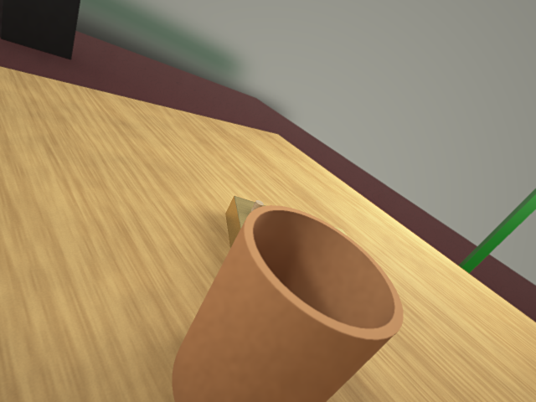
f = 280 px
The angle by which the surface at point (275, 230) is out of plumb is 0 degrees.
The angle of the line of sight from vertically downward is 66 degrees.
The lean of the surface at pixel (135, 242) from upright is 90 degrees.
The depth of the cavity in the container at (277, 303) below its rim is 3.3 inches.
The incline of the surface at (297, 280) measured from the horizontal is 90 degrees.
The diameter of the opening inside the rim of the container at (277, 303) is 2.5 inches.
